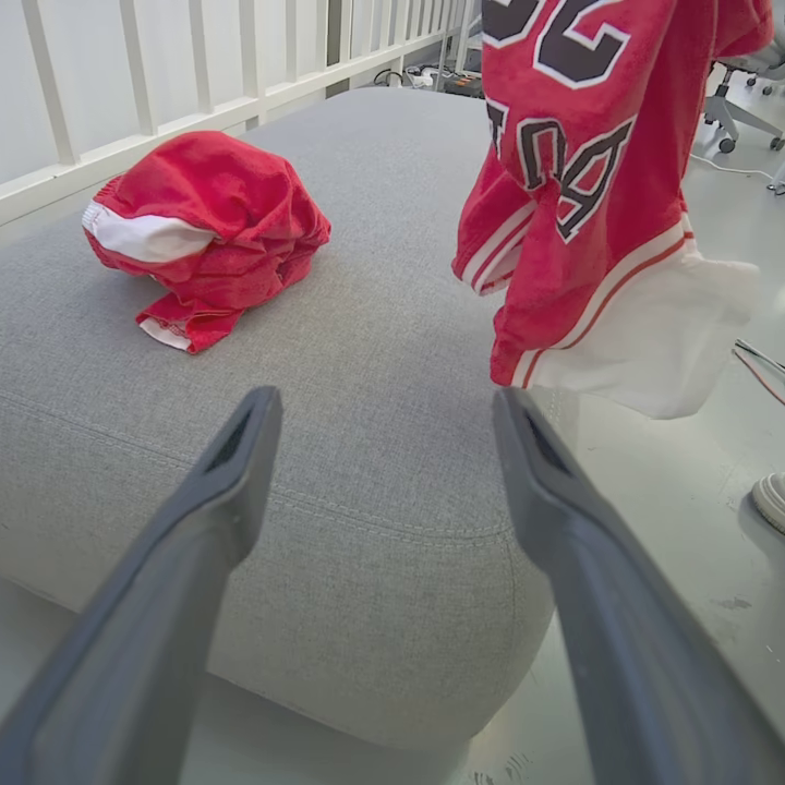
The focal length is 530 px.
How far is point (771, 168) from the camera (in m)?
2.113
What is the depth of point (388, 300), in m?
0.407
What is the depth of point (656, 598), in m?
0.066
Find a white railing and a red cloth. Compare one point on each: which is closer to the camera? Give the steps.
White railing: pixel (390, 28), depth ≈ 197.2 cm
Red cloth: pixel (230, 230), depth ≈ 32.8 cm
Compare the depths: 32.8 < 197.2
Closer: red cloth
